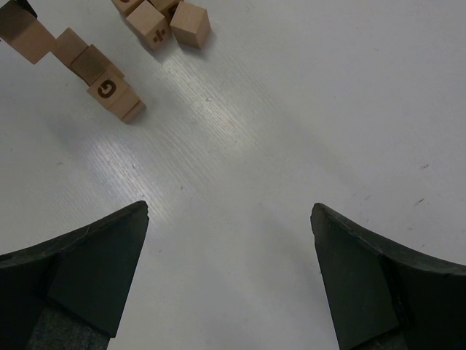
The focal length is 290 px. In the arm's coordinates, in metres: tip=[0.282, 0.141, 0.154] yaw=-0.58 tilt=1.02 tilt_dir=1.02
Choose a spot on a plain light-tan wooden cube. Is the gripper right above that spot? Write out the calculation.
Plain light-tan wooden cube: at (22, 30)
Where the gripper would land: (242, 211)
Gap right in the picture: about -0.170 m
Gap up in the picture: about 0.141 m
Picture right, in the arm's axes = (cos(yaw), sin(yaw)) = (cos(-0.58), sin(-0.58)) = (0.836, -0.548)
Picture up, in the arm's axes = (-sin(yaw), cos(yaw)) = (0.548, 0.836)
Move = gap right * picture right + gap up * picture up = -0.170 * (0.836, -0.548) + 0.141 * (0.548, 0.836) = (-0.065, 0.211) m
Goal = tip + move = (0.282, 0.141) + (-0.065, 0.211) = (0.217, 0.352) m
Distance to move = sqrt((-0.065)^2 + 0.211^2) = 0.221 m
Lined up (within 0.02 m)? 0.221 >= 0.02, so no
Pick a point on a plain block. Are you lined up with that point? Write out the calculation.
Plain block: at (70, 47)
Where the gripper would land: (242, 211)
Gap right in the picture: about -0.165 m
Gap up in the picture: about 0.156 m
Picture right, in the arm's axes = (cos(yaw), sin(yaw)) = (cos(-0.58), sin(-0.58)) = (0.836, -0.548)
Picture up, in the arm's axes = (-sin(yaw), cos(yaw)) = (0.548, 0.836)
Move = gap right * picture right + gap up * picture up = -0.165 * (0.836, -0.548) + 0.156 * (0.548, 0.836) = (-0.052, 0.221) m
Goal = tip + move = (0.282, 0.141) + (-0.052, 0.221) = (0.230, 0.362) m
Distance to move = sqrt((-0.052)^2 + 0.221^2) = 0.227 m
Lined up (within 0.02 m)? 0.227 >= 0.02, so no
